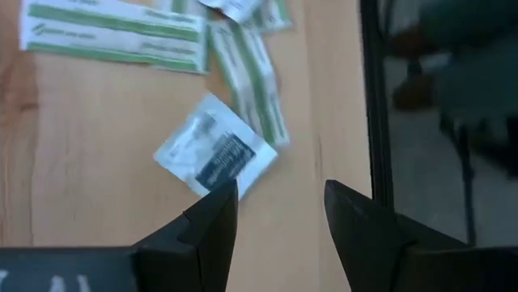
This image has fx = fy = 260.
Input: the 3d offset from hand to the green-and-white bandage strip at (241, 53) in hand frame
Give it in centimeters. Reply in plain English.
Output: That's 2 cm to the left, 5 cm up and 8 cm forward.
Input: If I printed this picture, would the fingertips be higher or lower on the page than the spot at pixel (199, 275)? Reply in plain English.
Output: The fingertips are higher in the picture.
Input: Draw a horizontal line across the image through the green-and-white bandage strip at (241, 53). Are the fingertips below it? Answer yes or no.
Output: Yes.
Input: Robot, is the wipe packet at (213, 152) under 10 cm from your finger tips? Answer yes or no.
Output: yes
